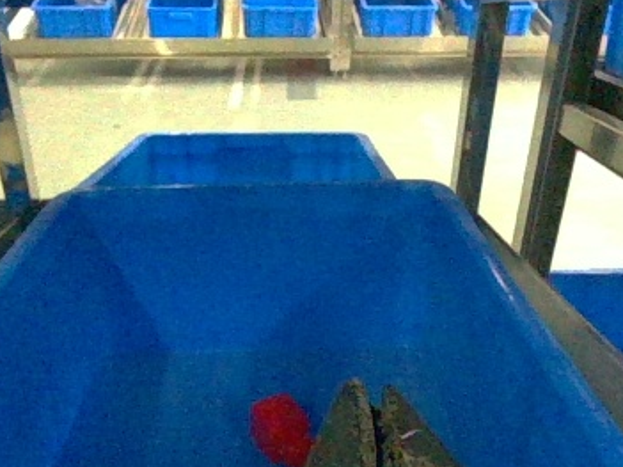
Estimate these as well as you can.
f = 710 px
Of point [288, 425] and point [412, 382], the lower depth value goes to point [288, 425].
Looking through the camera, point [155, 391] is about 600mm away.
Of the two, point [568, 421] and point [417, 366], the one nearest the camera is point [568, 421].
